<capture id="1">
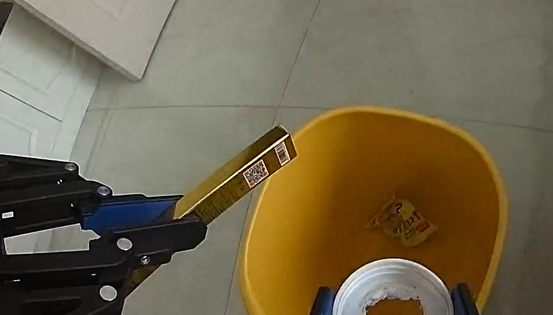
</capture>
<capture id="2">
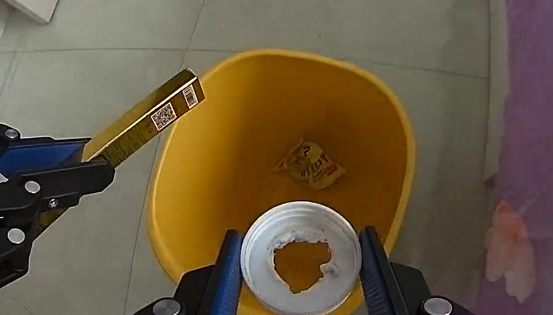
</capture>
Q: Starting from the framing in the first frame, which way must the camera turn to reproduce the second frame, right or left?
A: right
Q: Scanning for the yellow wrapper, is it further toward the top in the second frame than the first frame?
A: yes
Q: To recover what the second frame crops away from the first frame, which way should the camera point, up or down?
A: up
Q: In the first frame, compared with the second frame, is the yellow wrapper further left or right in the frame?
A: right
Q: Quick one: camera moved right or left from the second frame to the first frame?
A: left
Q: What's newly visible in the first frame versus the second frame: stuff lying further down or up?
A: up
